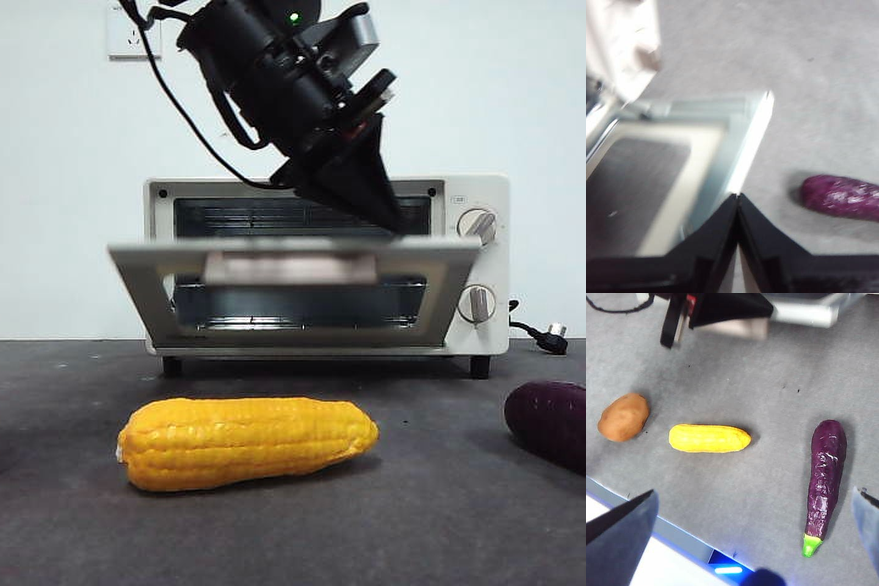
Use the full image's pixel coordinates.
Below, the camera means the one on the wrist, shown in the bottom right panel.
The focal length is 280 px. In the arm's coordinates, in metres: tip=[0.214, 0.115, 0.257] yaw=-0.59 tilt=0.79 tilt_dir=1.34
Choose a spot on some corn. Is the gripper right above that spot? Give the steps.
Corn: pixel (709, 438)
Where the gripper would land: (820, 528)
Gap right in the image ≈ -0.146 m
Gap up in the image ≈ 0.123 m
Image right, in the arm's axes = (cos(yaw), sin(yaw)) = (cos(-0.59), sin(-0.59)) = (0.831, -0.556)
Image up, in the arm's axes = (-sin(yaw), cos(yaw)) = (0.556, 0.831)
Move = gap right * image right + gap up * image up = -0.146 * (0.831, -0.556) + 0.123 * (0.556, 0.831) = (-0.053, 0.183) m
Target = tip + move = (0.214, 0.115) + (-0.053, 0.183) = (0.161, 0.298) m
Length of the move = sqrt((-0.053)^2 + 0.183^2) = 0.191 m
Lined up (within 0.02 m)? 0.191 >= 0.02, so no
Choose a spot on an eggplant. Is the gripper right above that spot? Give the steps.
Eggplant: pixel (826, 481)
Where the gripper would land: (820, 528)
Gap right in the image ≈ 0.012 m
Gap up in the image ≈ 0.052 m
Image right, in the arm's axes = (cos(yaw), sin(yaw)) = (cos(-0.59), sin(-0.59)) = (0.831, -0.556)
Image up, in the arm's axes = (-sin(yaw), cos(yaw)) = (0.556, 0.831)
Move = gap right * image right + gap up * image up = 0.012 * (0.831, -0.556) + 0.052 * (0.556, 0.831) = (0.039, 0.037) m
Target = tip + move = (0.214, 0.115) + (0.039, 0.037) = (0.253, 0.152) m
Length of the move = sqrt(0.039^2 + 0.037^2) = 0.054 m
Lined up (within 0.02 m)? 0.054 >= 0.02, so no
